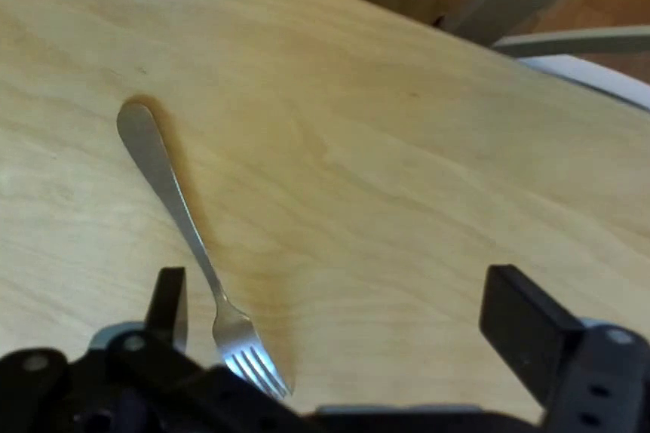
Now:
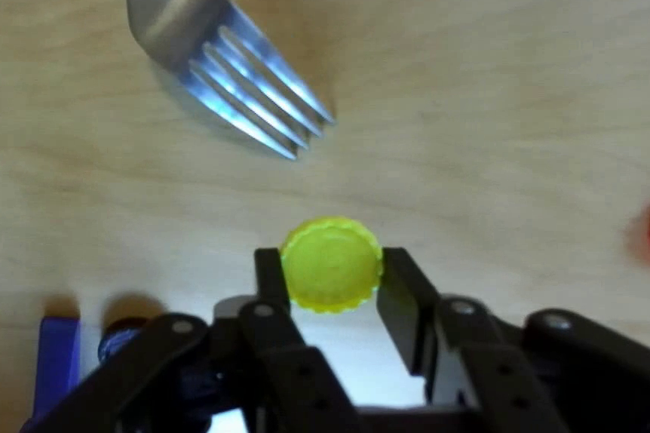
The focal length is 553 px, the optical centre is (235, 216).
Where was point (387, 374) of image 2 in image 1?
out of view
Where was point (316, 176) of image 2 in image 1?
hidden
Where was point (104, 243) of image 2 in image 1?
hidden
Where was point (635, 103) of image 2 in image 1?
out of view
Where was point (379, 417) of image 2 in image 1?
on the gripper
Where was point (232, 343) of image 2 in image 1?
on the gripper
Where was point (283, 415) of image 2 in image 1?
on the gripper
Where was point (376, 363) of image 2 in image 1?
out of view
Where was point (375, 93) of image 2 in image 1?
[313, 388]
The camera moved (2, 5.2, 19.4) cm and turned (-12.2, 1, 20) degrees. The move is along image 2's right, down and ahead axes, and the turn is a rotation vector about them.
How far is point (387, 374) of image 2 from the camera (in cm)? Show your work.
Match in image 1: out of view, so can't triangulate
Depth ≈ 23.8 cm
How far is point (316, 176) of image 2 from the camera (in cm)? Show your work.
Match in image 1: hidden, so can't triangulate
Depth ≈ 19.6 cm
